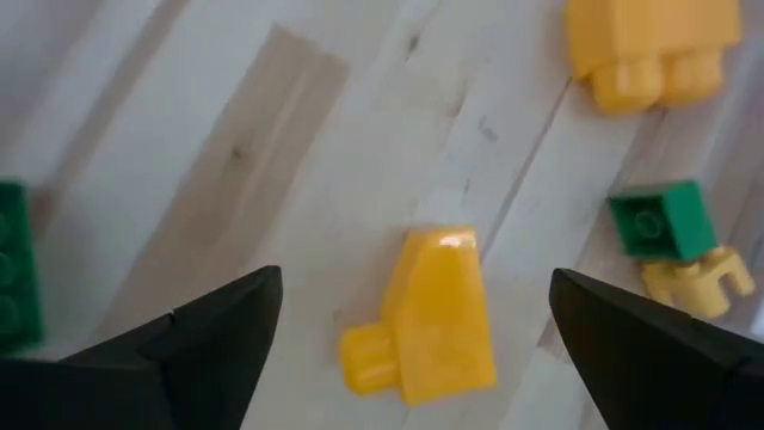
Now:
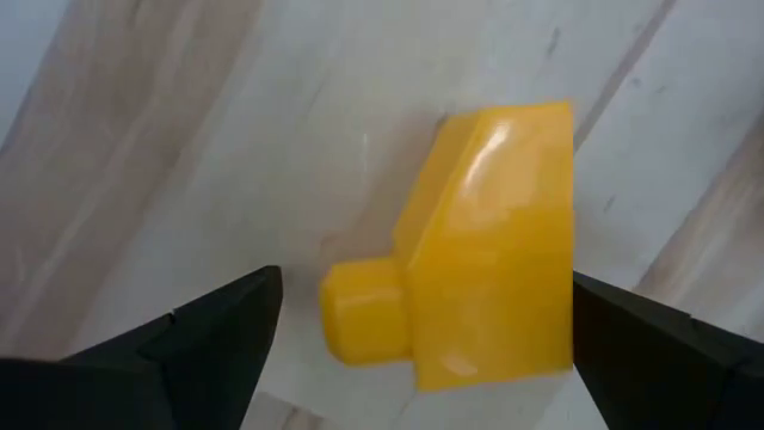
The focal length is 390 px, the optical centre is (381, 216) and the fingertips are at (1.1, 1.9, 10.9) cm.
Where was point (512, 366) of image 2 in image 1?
[463, 382]
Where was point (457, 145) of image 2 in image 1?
[416, 249]
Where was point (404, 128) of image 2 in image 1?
[384, 238]
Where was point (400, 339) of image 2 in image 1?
[391, 373]
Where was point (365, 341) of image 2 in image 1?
[370, 377]
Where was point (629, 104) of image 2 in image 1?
[519, 216]
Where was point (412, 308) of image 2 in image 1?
[397, 354]
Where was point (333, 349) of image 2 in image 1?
[349, 385]
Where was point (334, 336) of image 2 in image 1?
[350, 376]
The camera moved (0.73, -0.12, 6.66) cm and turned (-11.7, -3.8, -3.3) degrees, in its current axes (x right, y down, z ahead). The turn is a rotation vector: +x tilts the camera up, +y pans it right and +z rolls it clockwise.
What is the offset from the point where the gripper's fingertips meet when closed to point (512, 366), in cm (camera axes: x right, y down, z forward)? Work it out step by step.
Match in image 1: (463, 382)
Lens distortion: small
Without the rotation = (463, 382) rotated by (11.7, 3.8, 3.3) degrees = (477, 301)
Shift in y = 301 - 366 = -65 px
Pixels from centre = 301 - 216 = 85 px
Depth = (focal length · move down - pixels from centre · move ahead) / shift = (390 · (-0.12) - 85 · 6.66) / (-65) = (-46.8 - 566.1) / (-65) = -612.9 / (-65) = 9.4 cm
Right of the camera = (x - centre x) · depth / focal length = (512 - 381) · 9.4 / 390 = 3.2 cm
Down from the camera = (y - centre y) · depth / focal length = (366 - 216) · 9.4 / 390 = 3.6 cm
From the fingertips = (right, down, depth) - fingertips = (3.2, 3.6, 9.4) - (1.1, 1.9, 10.9) = (2.1, 1.7, -1.5) cm
Between the fingers? maybe
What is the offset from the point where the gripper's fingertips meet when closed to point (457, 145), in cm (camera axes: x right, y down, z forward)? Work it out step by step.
Match in image 1: (416, 249)
Lens distortion: small
Without the rotation = (416, 249) rotated by (11.7, 3.8, 3.3) degrees = (443, 172)
Shift in y = 172 - 145 = 27 px
Pixels from centre = 172 - 216 = -44 px
Depth = (focal length · move down - pixels from centre · move ahead) / shift = (390 · (-0.12) - (-44) · 6.66) / 27 = (-46.8 - (-293.04)) / 27 = 246.24 / 27 = 9.1 cm
Right of the camera = (x - centre x) · depth / focal length = (457 - 381) · 9.1 / 390 = 1.8 cm
Down from the camera = (y - centre y) · depth / focal length = (145 - 216) · 9.1 / 390 = -1.7 cm
From the fingertips = (right, down, depth) - fingertips = (1.8, -1.7, 9.1) - (1.1, 1.9, 10.9) = (0.7, -3.6, -1.8) cm
Between the fingers? no
